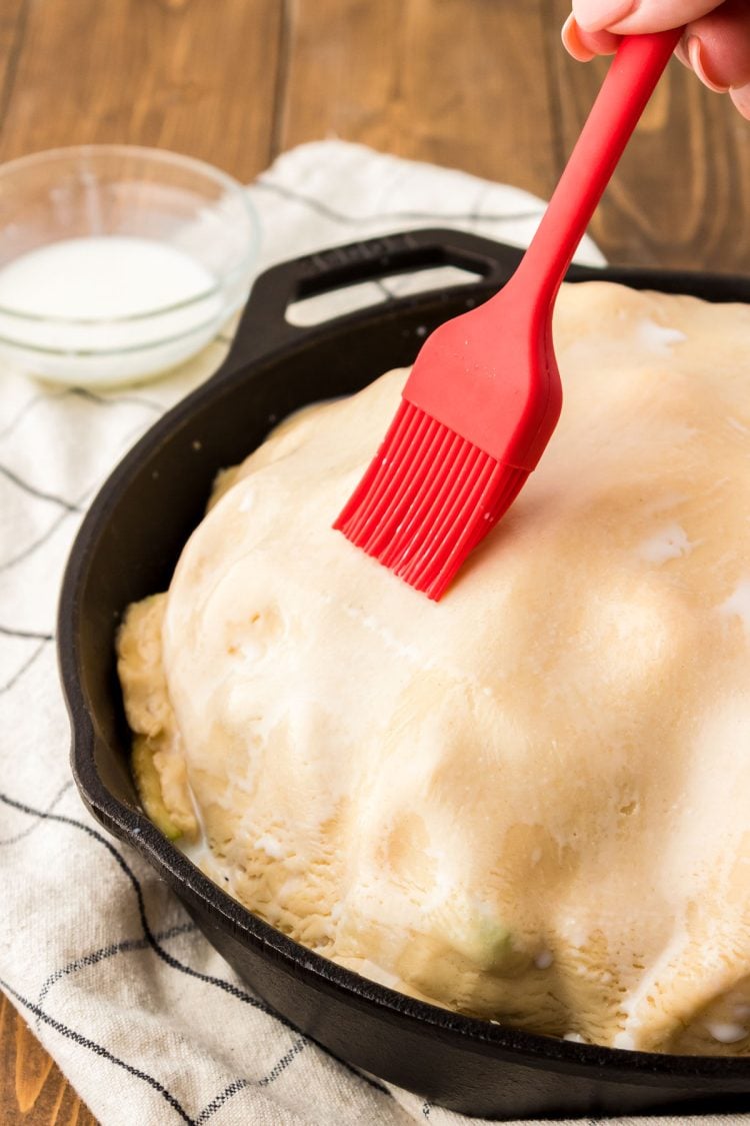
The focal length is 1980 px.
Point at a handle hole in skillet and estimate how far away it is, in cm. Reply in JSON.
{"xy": [374, 293], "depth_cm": 84.4}
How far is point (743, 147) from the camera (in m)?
0.977
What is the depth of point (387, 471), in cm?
55.8
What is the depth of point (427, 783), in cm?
53.0
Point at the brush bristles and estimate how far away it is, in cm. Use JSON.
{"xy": [426, 501], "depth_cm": 54.8}
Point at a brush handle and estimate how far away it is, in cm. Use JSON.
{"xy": [595, 159], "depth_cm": 52.1}
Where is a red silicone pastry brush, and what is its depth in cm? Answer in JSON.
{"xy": [491, 371], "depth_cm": 53.5}
